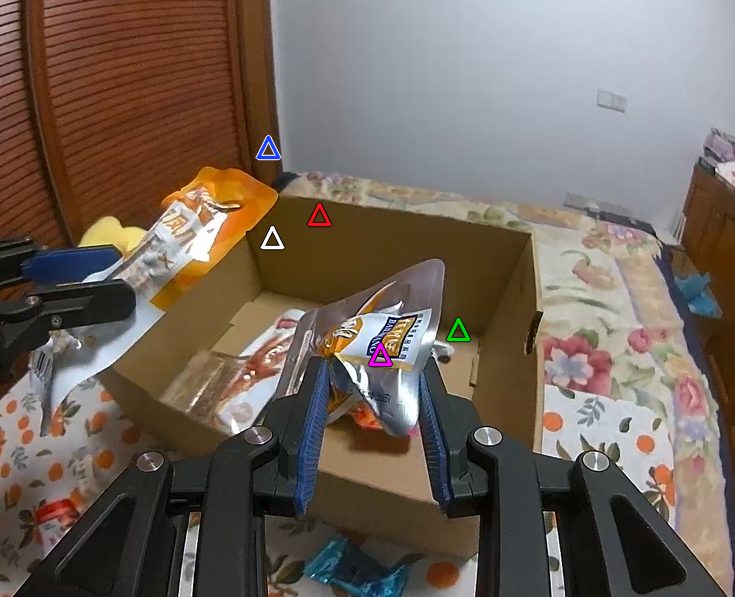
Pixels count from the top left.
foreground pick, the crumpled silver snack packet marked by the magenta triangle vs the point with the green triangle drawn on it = crumpled silver snack packet marked by the magenta triangle
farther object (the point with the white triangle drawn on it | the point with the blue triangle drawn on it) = point with the blue triangle drawn on it
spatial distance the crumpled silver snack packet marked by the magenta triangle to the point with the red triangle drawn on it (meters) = 0.256
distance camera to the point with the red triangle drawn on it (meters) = 0.347
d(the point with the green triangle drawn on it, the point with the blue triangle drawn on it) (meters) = 1.994
